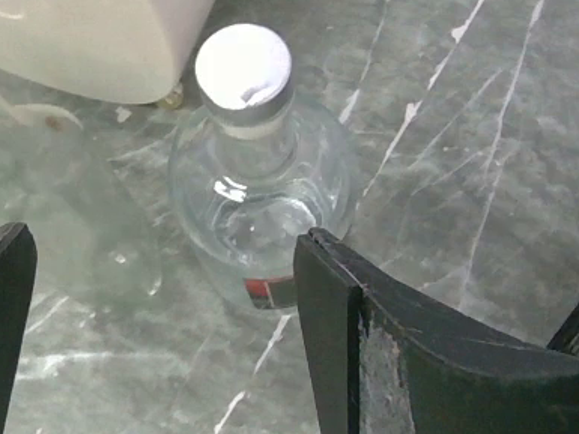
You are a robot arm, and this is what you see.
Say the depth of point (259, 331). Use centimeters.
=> 42.1 centimeters
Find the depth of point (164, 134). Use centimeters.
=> 46.4 centimeters
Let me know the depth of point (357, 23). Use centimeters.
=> 49.1 centimeters
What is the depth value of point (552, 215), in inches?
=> 17.4 inches
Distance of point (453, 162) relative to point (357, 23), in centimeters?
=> 12.8 centimeters
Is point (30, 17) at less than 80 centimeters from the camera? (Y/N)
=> Y
